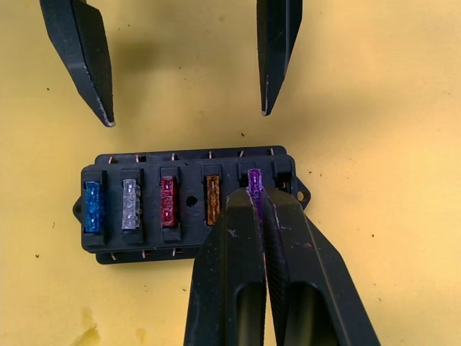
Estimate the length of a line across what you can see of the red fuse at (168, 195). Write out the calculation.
Physical span ~ 2.0 cm
Edges: (168, 176), (169, 226)
Apparent span = sqrt((169 - 168)**2 + (226 - 176)**2) = 50 px
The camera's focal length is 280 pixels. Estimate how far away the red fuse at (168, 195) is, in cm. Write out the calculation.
Distance = focal length * physical span / apparent span = 280 * 2.0 / 50 = 11.2 cm
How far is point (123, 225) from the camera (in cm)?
10.8
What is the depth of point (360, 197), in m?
0.15
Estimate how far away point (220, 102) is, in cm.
15.1
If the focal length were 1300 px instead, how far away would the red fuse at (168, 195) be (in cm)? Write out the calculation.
Distance = focal length * physical span / apparent span = 1300 * 2.0 / 50 = 52.0 cm
